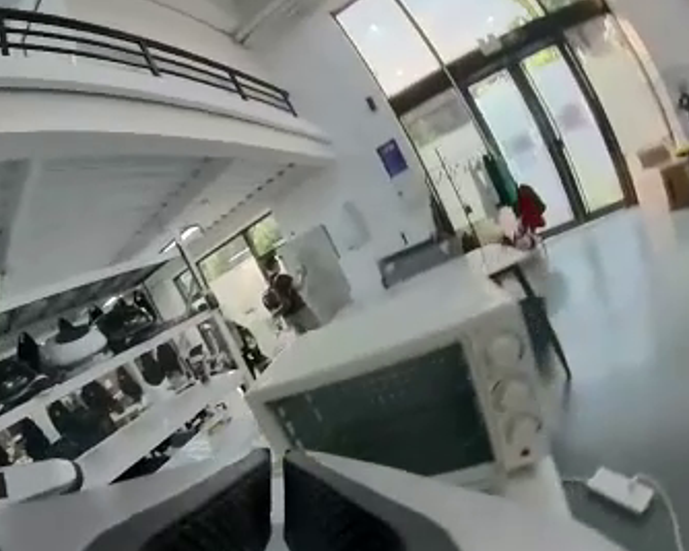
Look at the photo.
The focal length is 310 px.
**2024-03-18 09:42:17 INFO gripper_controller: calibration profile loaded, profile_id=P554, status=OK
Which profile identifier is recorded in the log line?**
P554

**Estimate the camera's range to point column 502, row 308. Give it in m.**
0.38

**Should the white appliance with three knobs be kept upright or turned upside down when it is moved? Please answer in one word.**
Upright

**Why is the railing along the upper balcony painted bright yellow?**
The railing along the upper balcony is black, not bright yellow.

**Between point column 331, row 197 and the oven at column 409, row 386, which is nearer the lens?**
oven at column 409, row 386

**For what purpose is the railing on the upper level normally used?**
Preventing people from falling

